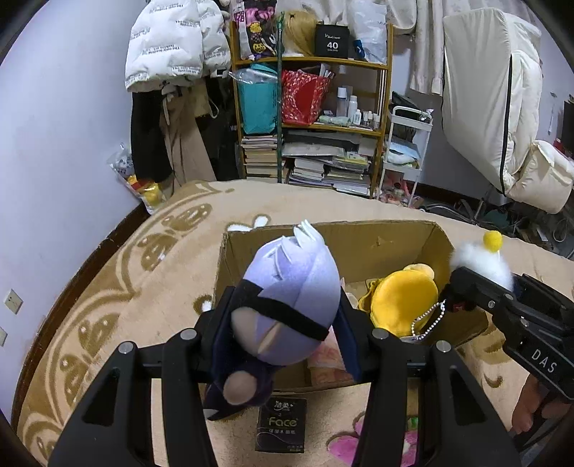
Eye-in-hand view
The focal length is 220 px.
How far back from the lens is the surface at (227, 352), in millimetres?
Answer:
74
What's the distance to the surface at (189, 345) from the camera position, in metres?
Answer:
0.065
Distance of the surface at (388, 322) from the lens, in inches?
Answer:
8.1
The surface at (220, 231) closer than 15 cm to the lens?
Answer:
no
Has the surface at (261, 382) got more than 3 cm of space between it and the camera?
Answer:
yes
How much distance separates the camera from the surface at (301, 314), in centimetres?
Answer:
7.6
